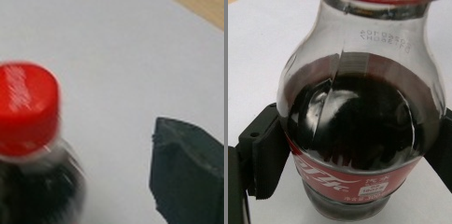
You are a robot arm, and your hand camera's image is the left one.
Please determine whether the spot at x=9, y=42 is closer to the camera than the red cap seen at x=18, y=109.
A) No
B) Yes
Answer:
A) No
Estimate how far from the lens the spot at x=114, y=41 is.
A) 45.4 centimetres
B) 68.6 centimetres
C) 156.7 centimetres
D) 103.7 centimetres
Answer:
A) 45.4 centimetres
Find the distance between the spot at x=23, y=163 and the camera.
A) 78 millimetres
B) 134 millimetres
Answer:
B) 134 millimetres
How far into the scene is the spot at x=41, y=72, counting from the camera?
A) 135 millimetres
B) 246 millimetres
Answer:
A) 135 millimetres
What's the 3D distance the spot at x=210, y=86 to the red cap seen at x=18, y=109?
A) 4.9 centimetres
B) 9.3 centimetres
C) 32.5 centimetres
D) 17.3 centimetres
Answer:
C) 32.5 centimetres
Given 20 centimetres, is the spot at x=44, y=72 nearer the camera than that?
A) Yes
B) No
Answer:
A) Yes
